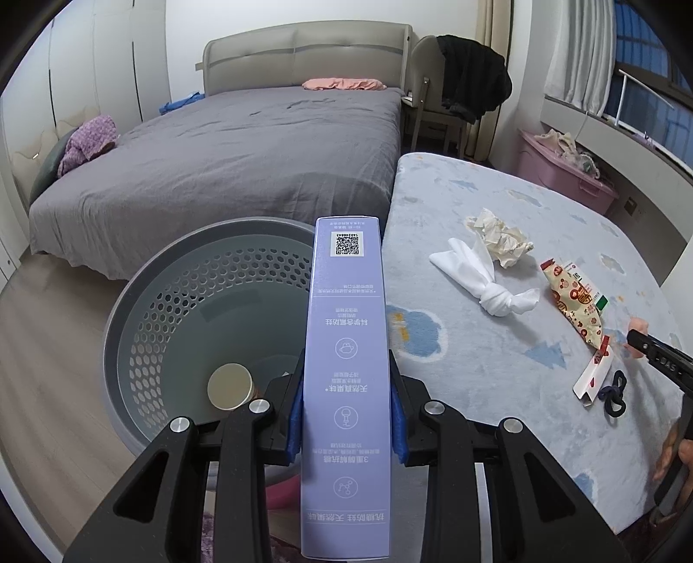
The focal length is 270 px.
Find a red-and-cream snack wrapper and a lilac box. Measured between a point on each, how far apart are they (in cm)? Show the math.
Red-and-cream snack wrapper: pixel (574, 299), depth: about 21.3 cm
Lilac box: pixel (345, 458), depth: about 7.7 cm
Offset across the image: about 25.4 cm
Depth offset = 21.3 - 7.7 = 13.6 cm
Distance = sqrt(offset across the image^2 + depth offset^2) = sqrt(25.4^2 + 13.6^2) = 28.8 cm
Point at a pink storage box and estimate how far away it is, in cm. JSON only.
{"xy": [540, 165], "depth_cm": 95.6}
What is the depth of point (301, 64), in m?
1.561
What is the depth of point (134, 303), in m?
0.215
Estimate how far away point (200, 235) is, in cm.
26.4
